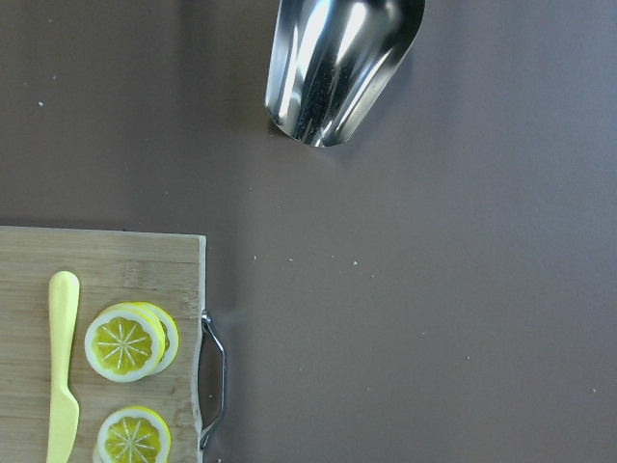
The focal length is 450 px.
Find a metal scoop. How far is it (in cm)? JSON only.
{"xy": [339, 50], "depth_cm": 31.8}
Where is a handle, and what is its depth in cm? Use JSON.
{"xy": [63, 284], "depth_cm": 34.0}
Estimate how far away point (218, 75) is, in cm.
34.6
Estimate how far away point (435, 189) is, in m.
0.352
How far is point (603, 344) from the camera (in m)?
0.363
